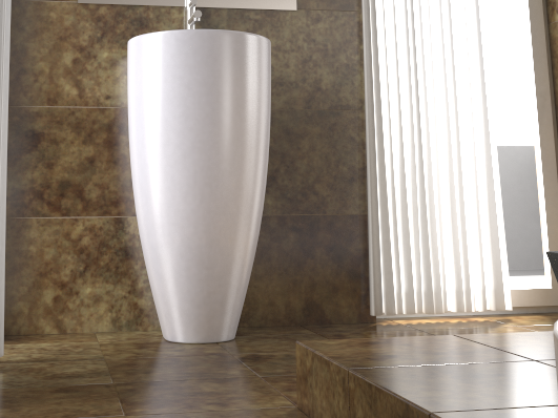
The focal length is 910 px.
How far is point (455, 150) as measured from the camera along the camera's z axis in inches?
129

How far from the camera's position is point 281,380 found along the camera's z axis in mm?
2197

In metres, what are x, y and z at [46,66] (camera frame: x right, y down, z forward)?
(-0.77, -0.46, 2.96)

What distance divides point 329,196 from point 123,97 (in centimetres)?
78

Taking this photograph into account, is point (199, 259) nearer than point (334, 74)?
Yes

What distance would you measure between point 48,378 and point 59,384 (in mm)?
87

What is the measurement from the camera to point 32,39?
2.95m

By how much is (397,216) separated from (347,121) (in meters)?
0.36

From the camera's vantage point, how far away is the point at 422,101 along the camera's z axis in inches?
127

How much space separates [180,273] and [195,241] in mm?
106

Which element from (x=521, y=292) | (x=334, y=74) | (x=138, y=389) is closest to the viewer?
(x=138, y=389)

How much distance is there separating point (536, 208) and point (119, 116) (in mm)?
3916

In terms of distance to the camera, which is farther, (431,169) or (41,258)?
(431,169)

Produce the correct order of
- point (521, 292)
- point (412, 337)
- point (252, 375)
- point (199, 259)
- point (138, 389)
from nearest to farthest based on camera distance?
point (412, 337) < point (138, 389) < point (252, 375) < point (199, 259) < point (521, 292)

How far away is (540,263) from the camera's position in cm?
623

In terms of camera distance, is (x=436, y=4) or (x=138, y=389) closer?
(x=138, y=389)

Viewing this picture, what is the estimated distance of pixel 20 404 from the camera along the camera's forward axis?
1.94m

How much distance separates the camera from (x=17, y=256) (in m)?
2.95

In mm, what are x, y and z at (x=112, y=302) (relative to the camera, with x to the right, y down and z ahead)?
(-533, 292, 3020)

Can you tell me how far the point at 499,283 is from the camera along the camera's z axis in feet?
10.7

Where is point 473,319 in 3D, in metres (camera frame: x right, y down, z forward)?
(0.66, 0.36, 3.31)

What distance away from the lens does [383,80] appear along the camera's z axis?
3.22 meters

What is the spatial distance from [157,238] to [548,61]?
1.75 meters
